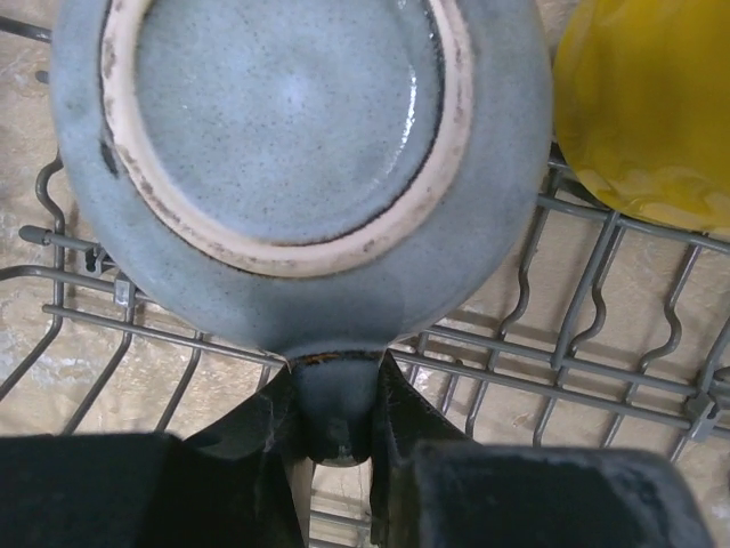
**distance camera the yellow cup at [646, 103]**
9.5 centimetres.

**how far away is the grey-blue cup at [285, 126] from the camera in this shot**
7.0 centimetres.

**Tell me if the spot at [343, 299] is beyond 3.5 centimetres from the camera. Write 1 for yes and 0 for no.**
1

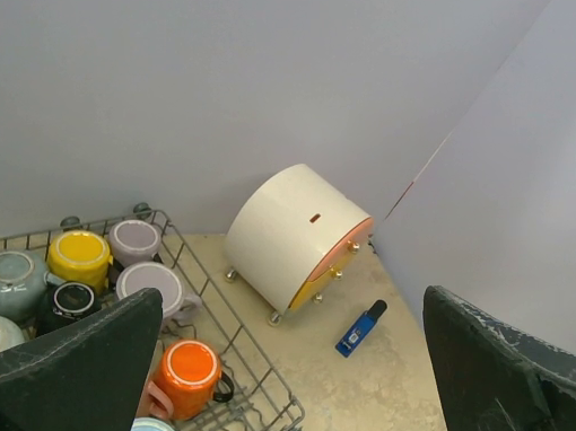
**distance camera the rack at [245, 357]**
77.3 centimetres.

**how far away is the orange cup at [188, 374] from the camera in this shot**
60.7 centimetres.

**Tell me if the spot at [443, 9] is beyond 200 centimetres from the camera. Write 1 for yes and 0 for no.**
0

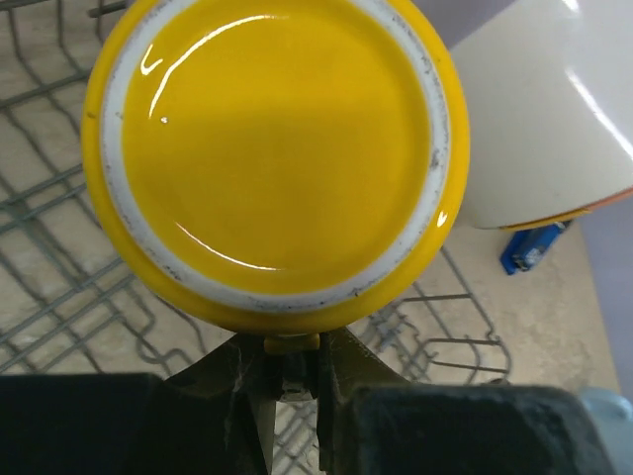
**distance camera the yellow cup at [277, 148]**
7.5 centimetres.

**how far away is the spot at [112, 307] from the camera in this shot**
27.4 centimetres.

**Tell me if the spot at [356, 352] is beyond 20 centimetres from the camera. Write 1 for yes and 0 for no.**
0

